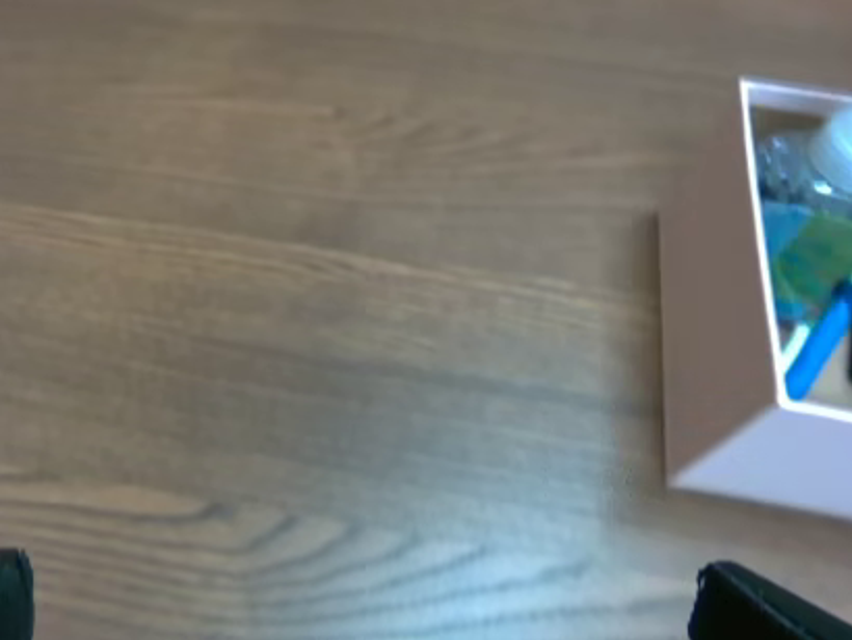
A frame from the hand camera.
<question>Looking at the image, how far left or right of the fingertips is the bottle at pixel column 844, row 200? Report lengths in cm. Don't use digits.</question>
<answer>Twenty-one centimetres to the right.</answer>
